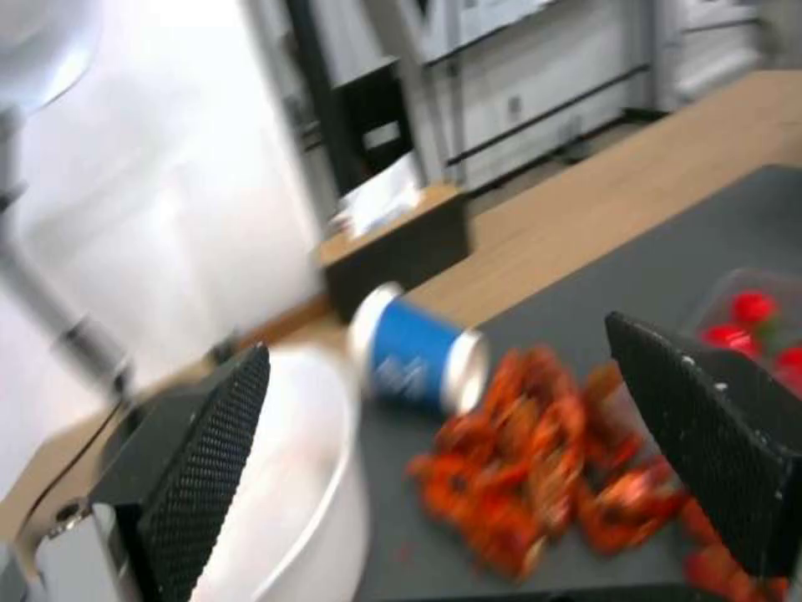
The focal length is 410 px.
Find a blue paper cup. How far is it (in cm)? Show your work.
Pixel: (413, 358)
Edges: (352, 322), (480, 396)
Size in the image = √((480 − 352)² + (396 − 322)²) = 148 px
Real size ≈ 13.7 cm
Distance = focal length × real size ÷ size in the image = 410 × 13.7 ÷ 148 = 38.0 cm
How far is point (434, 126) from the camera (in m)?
2.626
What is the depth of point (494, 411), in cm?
36.5
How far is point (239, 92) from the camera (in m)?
0.565
